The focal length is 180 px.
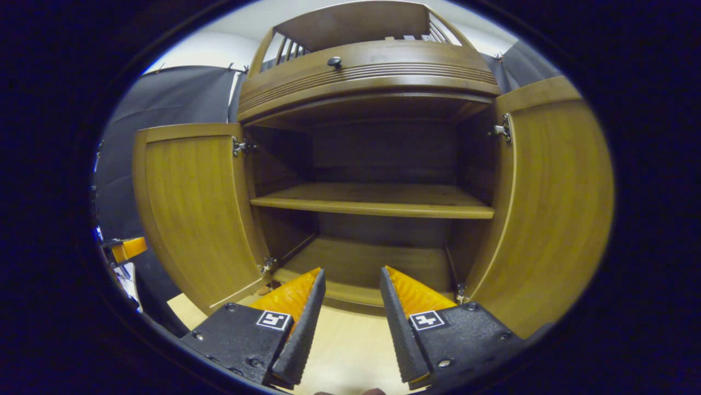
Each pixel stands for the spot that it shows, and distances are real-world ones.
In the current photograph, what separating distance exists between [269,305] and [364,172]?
587 millimetres

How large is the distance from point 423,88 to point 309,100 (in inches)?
8.06

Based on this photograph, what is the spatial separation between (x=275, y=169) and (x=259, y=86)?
0.289m

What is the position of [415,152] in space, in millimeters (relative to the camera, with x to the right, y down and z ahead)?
(219, -189, 552)

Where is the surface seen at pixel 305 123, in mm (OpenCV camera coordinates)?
(-157, -303, 534)

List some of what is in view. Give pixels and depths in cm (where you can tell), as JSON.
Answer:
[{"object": "shelf", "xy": [372, 200], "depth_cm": 34.4}, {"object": "small knob", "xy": [334, 61]}, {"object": "pale wooden floor", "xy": [345, 351]}]

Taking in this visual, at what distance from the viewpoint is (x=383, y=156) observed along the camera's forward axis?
0.589 m

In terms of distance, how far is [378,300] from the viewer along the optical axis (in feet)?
1.257

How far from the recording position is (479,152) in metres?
0.301

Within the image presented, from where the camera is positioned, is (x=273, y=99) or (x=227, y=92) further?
(x=227, y=92)

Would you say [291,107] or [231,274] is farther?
[231,274]

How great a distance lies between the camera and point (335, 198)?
371 millimetres

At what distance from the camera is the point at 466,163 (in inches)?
16.19

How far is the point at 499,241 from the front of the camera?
19.9 centimetres

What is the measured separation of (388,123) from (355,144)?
0.148 meters

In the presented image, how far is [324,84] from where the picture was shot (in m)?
0.248

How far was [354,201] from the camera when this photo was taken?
0.340 metres

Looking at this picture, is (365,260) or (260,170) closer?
(260,170)
